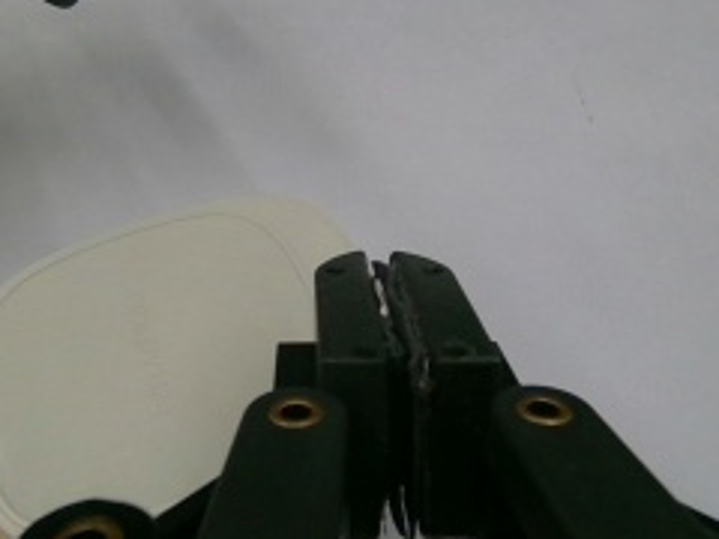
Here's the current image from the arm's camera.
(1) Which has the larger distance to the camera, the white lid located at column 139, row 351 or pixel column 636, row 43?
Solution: pixel column 636, row 43
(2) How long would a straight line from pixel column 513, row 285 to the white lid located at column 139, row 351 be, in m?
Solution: 0.160 meters
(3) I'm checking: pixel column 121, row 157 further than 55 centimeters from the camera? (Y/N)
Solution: N
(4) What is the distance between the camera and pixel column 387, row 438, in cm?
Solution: 7.8 centimeters
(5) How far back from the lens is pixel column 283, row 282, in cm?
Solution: 28.6 centimeters
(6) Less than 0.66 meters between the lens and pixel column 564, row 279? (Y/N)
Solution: Y
